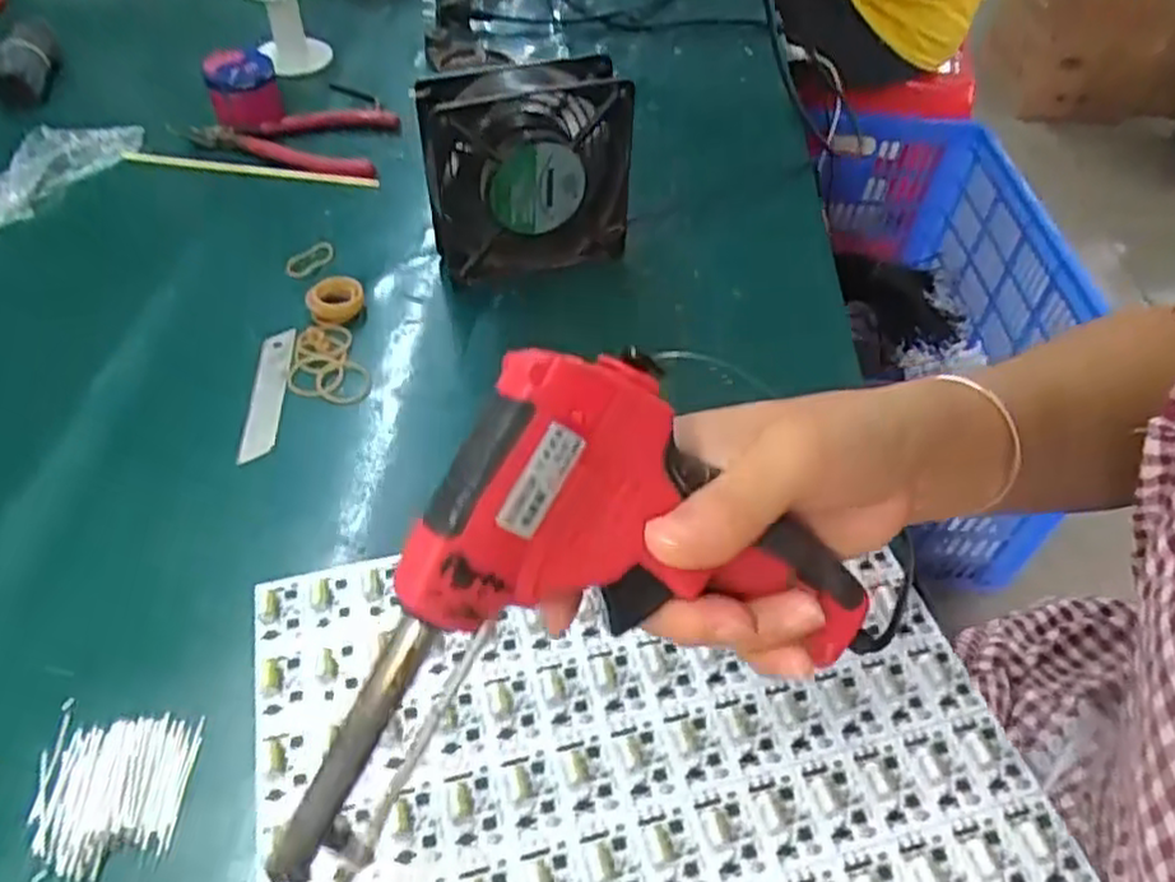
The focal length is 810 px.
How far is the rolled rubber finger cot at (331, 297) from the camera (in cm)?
50.0
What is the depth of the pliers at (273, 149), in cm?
63.0
